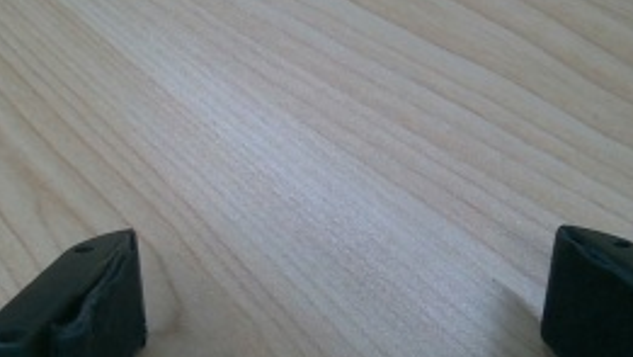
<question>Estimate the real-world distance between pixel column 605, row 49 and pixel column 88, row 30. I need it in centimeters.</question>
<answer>Approx. 13.8 cm.</answer>
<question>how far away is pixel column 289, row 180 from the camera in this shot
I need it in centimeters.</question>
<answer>Approx. 11.9 cm.</answer>
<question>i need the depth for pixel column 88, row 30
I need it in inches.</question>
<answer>Approx. 5.7 in.</answer>
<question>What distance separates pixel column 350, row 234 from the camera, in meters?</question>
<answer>Approx. 0.112 m.</answer>
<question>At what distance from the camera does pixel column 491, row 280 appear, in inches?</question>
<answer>Approx. 4.2 in.</answer>
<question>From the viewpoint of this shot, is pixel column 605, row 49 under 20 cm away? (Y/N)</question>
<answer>Y.</answer>
